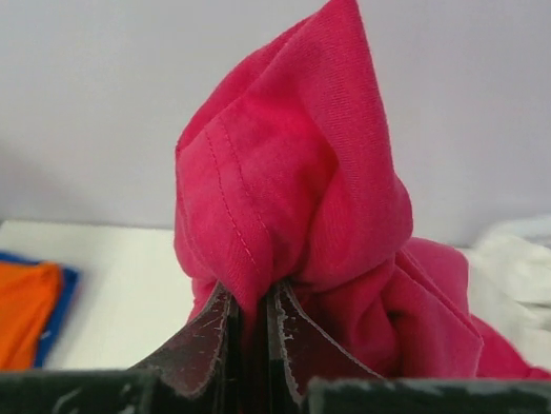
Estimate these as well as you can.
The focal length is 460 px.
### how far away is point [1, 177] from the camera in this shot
About 75.7 cm.

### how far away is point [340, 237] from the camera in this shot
About 12.2 cm.

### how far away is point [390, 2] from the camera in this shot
About 34.8 cm.

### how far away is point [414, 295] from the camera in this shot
About 14.0 cm.

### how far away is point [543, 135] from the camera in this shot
About 41.8 cm.

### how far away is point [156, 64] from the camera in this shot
About 45.9 cm.

